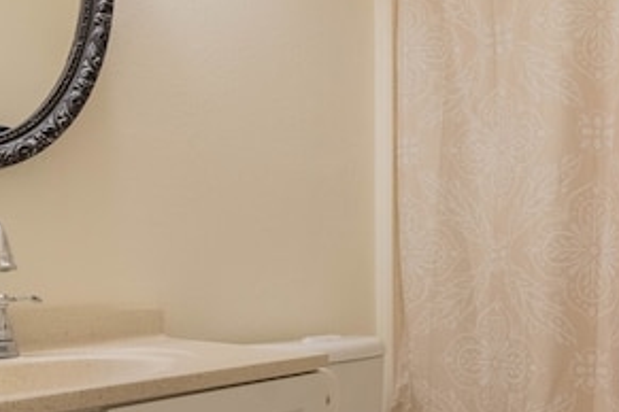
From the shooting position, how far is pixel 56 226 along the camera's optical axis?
47.5 inches

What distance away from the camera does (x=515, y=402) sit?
1.52 meters

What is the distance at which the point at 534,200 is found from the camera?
1.56 meters

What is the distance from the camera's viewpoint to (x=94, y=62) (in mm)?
1251

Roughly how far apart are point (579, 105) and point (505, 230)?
36cm

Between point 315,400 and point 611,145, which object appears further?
point 611,145

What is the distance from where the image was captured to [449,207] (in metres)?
1.74

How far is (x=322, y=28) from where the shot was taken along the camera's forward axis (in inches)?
70.6

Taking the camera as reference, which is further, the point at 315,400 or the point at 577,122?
the point at 577,122

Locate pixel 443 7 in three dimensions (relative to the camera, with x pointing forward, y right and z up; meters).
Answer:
(1.85, 0.40, 0.56)

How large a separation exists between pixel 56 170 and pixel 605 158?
1.21 meters

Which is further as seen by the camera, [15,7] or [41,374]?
[15,7]

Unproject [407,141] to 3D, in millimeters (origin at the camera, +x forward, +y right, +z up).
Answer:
(1870, 301, 185)

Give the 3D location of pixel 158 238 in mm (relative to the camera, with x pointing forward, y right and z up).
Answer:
(1345, -312, -78)

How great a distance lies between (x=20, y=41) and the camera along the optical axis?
1208 mm

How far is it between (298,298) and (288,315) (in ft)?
0.19

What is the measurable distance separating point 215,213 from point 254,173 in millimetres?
157

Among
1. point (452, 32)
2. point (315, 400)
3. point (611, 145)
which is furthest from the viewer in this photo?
point (452, 32)

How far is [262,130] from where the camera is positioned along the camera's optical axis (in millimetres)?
1589

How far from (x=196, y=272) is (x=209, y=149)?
284 millimetres

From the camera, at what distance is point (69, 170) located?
4.07 feet

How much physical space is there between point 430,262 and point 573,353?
0.48 m

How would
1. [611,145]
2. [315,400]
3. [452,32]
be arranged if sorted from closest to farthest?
[315,400]
[611,145]
[452,32]
